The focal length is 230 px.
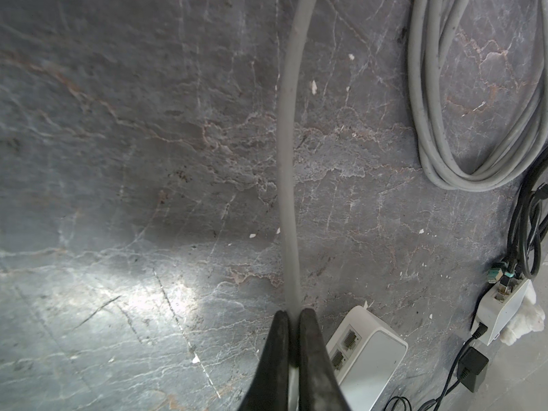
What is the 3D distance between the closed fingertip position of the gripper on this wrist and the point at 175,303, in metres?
0.06

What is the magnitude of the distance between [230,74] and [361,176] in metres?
0.09

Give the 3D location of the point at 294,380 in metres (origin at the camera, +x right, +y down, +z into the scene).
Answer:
(0.007, 0.053, 0.076)

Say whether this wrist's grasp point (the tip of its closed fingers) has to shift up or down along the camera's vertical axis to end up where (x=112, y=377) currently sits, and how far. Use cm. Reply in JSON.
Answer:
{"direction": "down", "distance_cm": 2.5}

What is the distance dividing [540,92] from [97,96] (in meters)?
0.36

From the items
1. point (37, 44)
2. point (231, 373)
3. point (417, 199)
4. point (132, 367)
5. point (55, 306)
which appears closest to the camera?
point (37, 44)

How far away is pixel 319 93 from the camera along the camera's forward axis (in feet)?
0.36

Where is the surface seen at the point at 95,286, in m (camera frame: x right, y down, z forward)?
(-0.069, 0.029, 0.098)

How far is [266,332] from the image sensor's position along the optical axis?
14.5 cm

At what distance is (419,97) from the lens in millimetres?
134

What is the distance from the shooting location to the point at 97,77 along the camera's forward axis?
0.08 m

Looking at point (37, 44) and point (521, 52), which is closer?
point (37, 44)

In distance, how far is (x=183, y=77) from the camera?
0.285 feet

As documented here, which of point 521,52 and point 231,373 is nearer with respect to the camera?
point 231,373

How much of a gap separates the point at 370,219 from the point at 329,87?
87 millimetres

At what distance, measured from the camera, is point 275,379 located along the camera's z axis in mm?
63

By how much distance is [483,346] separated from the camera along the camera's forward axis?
38.4 cm

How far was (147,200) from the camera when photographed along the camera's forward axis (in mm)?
96

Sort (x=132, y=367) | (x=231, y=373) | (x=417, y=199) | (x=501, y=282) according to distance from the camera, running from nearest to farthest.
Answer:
(x=132, y=367) < (x=231, y=373) < (x=417, y=199) < (x=501, y=282)

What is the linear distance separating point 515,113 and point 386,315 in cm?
22.2

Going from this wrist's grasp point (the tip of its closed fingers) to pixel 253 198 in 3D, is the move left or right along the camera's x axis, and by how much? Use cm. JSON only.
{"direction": "left", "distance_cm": 1.8}

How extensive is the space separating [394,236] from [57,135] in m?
0.19

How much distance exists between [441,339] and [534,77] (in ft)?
0.96

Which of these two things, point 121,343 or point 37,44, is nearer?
point 37,44

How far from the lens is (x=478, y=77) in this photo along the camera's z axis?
0.524 ft

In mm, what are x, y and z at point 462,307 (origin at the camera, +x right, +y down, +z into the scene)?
(248, 125, 286)

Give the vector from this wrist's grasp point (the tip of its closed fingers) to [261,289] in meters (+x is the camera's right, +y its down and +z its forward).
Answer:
(-0.014, -0.003, 0.037)
